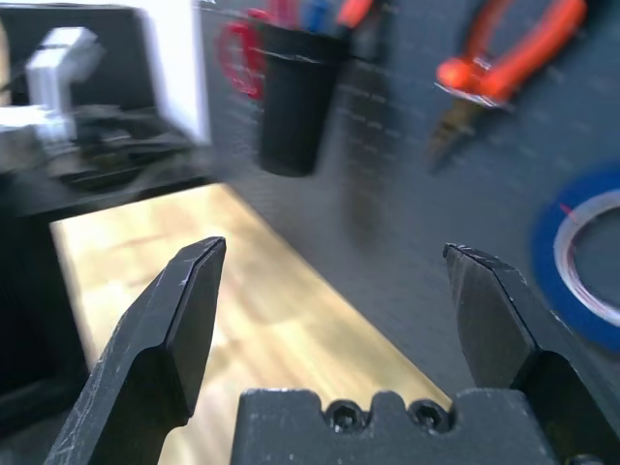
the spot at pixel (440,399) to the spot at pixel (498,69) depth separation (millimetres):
143
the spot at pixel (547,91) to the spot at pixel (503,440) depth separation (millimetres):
176
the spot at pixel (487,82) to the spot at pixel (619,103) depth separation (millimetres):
40
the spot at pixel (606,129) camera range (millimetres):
213
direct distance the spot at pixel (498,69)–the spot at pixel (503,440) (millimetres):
249
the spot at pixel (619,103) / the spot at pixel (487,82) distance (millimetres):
71
